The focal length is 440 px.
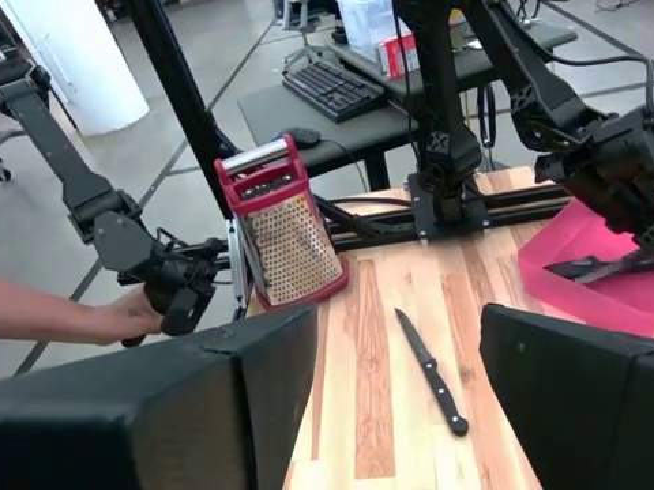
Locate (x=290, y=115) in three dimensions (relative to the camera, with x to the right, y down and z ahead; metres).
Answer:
(-0.098, -0.363, 1.240)

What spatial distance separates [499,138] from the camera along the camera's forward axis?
2656 mm

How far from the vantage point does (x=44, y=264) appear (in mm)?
2841

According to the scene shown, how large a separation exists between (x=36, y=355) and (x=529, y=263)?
7.591 feet

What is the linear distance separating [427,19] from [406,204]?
373 millimetres

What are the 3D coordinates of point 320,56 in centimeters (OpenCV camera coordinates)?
(-1.7, -62.6, 146.6)

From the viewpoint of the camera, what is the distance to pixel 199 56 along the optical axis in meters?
5.037

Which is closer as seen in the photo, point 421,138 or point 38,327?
point 38,327

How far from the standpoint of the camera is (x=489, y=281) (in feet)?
2.178

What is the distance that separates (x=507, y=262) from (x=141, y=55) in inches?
232.01

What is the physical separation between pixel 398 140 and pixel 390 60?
186mm

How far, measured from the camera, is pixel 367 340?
24.97 inches

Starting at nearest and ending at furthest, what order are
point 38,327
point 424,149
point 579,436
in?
point 579,436 → point 38,327 → point 424,149

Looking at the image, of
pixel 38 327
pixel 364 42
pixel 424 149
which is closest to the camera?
pixel 38 327

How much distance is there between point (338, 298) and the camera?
28.28 inches

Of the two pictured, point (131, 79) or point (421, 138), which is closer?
point (421, 138)

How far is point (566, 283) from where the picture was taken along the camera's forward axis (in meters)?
0.551

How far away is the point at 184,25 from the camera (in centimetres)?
570.0

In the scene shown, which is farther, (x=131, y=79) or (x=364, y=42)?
(x=131, y=79)

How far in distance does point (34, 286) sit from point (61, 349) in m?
0.739

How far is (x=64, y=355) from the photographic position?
209.3 cm

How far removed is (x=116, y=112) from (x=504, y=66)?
4.581 metres

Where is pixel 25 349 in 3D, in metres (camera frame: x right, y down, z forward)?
(-1.448, 0.502, 2.203)
